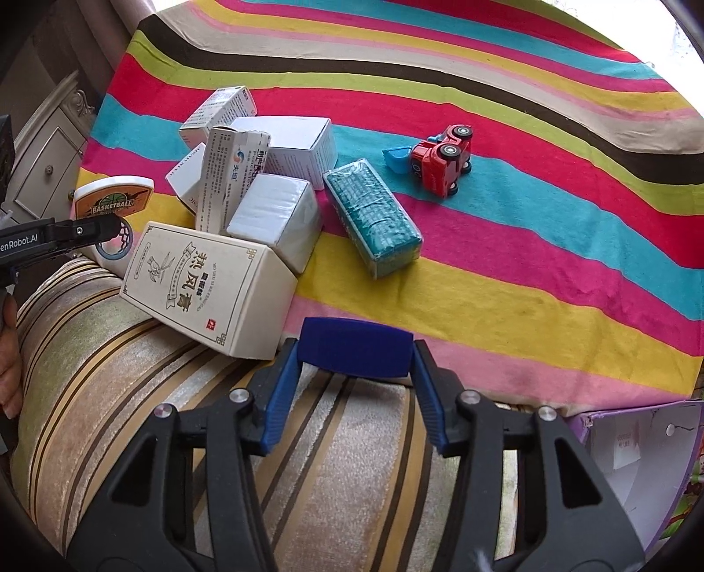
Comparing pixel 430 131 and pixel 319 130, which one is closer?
pixel 319 130

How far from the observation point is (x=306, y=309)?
0.154 metres

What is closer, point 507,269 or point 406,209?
point 507,269

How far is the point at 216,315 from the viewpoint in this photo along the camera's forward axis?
10.5 centimetres

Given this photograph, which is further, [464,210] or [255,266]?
[464,210]

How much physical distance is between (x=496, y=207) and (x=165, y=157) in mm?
333

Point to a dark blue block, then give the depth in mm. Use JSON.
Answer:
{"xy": [355, 345], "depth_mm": 105}

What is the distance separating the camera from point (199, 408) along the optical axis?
0.066 meters

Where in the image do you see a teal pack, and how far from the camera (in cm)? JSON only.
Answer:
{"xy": [371, 217], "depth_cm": 14.2}

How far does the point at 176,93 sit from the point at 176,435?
0.416 metres

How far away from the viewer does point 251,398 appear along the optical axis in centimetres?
7.3

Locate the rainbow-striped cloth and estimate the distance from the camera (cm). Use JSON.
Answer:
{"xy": [528, 273], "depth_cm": 15.0}

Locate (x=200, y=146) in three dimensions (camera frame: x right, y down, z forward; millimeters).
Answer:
(-119, -96, 165)

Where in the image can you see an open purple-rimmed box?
[638,440]

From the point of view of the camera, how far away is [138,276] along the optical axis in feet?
0.381

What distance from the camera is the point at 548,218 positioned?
0.542 feet

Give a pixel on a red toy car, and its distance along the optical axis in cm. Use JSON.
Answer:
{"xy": [442, 160], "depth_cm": 14.9}

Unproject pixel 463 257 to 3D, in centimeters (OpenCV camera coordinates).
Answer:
(6.6, -1.0, 15.9)

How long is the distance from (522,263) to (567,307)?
0.046 m

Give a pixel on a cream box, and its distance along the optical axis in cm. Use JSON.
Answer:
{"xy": [207, 285], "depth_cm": 10.9}

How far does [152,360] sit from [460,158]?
8.80 inches

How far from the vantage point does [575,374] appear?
0.121 meters

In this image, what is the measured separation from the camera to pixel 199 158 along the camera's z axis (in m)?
0.159
